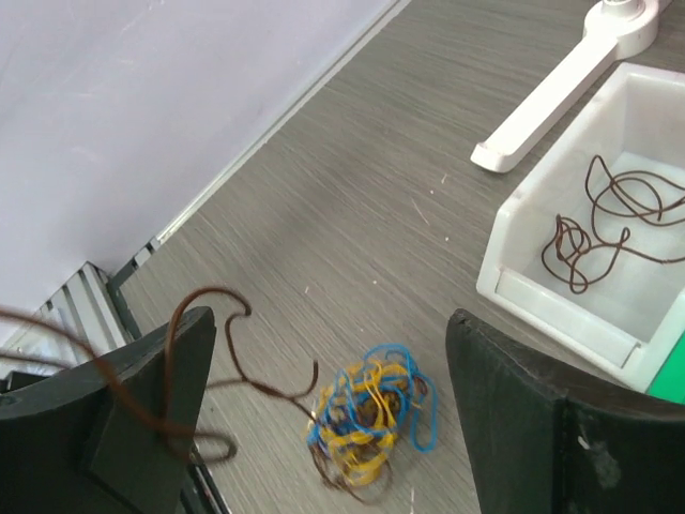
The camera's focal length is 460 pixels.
Operator: How far from the camera would you say pixel (373,394) is?
1: 494 millimeters
2: 300 millimeters
3: 815 millimeters
Robot: 2
Operator: How far from the camera would you say pixel (415,429) is?
1: 335 millimeters
2: 486 millimeters
Robot: 1
Operator: How far from the camera would you say pixel (203,165) is?
1: 3199 millimeters
2: 301 millimeters
3: 1455 millimeters
4: 662 millimeters
Robot: 4
Operator: How far from the camera would you say pixel (62,56) is?
1: 222 millimeters
2: 495 millimeters
3: 332 millimeters
4: 149 millimeters
Robot: 2
Operator: How far from the camera would you say pixel (270,199) is?
1: 262 millimeters
2: 1078 millimeters
3: 532 millimeters
4: 2184 millimeters
Robot: 3
Operator: How far from the camera would you say pixel (547,404) is?
1: 132 millimeters
2: 46 millimeters
3: 78 millimeters
4: 27 millimeters
Robot: 3
Operator: Give me the depth of pixel (322,231).
1: 471 millimeters
2: 857 millimeters
Robot: 1
